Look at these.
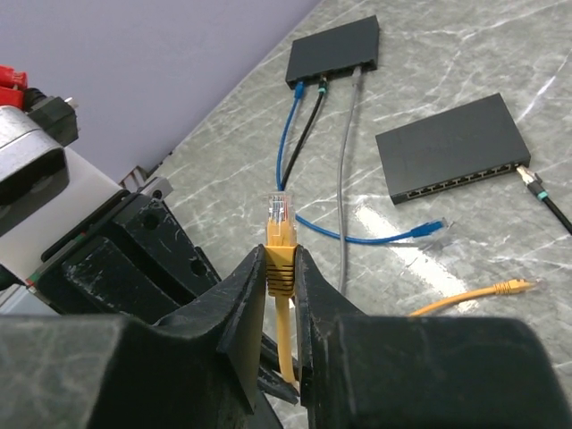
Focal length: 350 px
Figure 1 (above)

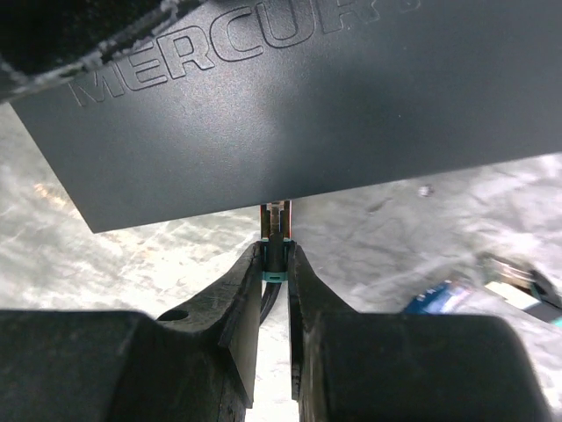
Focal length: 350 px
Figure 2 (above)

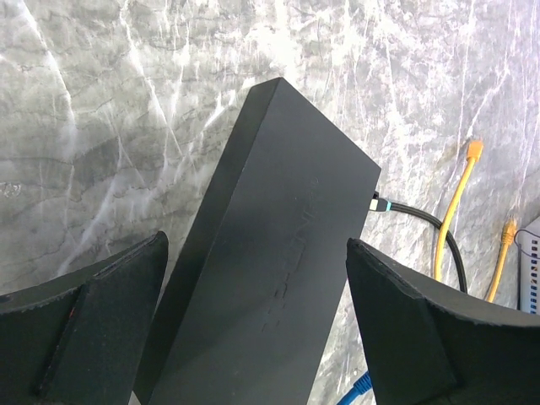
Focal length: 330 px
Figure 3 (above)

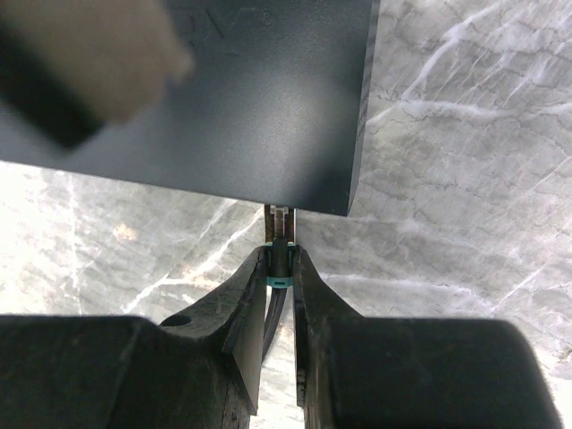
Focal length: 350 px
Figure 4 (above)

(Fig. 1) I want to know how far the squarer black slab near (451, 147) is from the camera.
Approx. 430mm.
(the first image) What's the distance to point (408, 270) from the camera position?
Approx. 417mm.
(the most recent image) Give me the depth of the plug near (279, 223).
Approx. 136mm.
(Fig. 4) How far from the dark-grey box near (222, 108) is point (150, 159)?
Approx. 35mm.
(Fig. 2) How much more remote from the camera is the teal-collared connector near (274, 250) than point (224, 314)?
Approx. 62mm.
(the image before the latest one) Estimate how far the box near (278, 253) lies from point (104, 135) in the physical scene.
Approx. 96mm.
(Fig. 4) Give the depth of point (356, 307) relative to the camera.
Approx. 157mm.
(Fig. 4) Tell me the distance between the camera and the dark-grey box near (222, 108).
Approx. 99mm.
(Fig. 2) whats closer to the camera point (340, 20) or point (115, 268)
Point (340, 20).
